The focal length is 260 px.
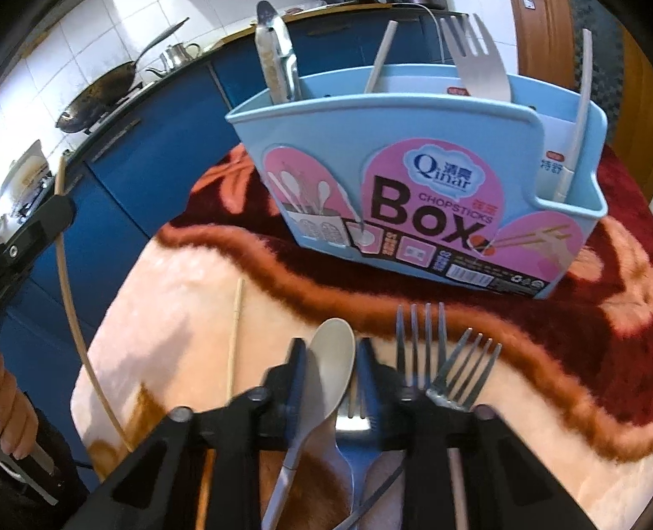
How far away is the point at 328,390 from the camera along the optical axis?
0.113 metres

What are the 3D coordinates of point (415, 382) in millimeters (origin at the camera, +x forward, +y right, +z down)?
(107, 42, 55)

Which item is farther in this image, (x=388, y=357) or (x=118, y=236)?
(x=118, y=236)

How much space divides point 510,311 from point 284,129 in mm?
147

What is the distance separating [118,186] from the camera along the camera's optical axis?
46.9 cm

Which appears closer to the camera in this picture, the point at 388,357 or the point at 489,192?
the point at 489,192

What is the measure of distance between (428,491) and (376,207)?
0.112 m

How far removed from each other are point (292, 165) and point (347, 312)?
0.274 ft

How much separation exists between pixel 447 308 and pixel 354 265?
0.064m

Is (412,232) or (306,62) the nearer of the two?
(412,232)

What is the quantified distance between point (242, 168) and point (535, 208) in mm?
303

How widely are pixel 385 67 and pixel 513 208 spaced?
0.099 meters

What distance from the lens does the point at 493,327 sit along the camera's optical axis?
0.112 m

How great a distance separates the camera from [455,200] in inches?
3.67

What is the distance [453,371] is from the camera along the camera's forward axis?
0.105 m

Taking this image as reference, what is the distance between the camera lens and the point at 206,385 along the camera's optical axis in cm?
13.9

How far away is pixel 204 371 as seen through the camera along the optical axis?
0.474 ft

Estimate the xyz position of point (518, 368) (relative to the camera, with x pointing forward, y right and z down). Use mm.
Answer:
(94, 96, 50)

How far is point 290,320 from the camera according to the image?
0.489ft

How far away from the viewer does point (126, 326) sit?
197 mm

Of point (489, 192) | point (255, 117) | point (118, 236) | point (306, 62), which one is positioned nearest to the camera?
point (489, 192)

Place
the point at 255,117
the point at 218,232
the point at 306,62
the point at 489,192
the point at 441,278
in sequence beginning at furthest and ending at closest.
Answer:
the point at 306,62
the point at 218,232
the point at 441,278
the point at 255,117
the point at 489,192

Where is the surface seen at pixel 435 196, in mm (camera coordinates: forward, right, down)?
(97, 44, -28)
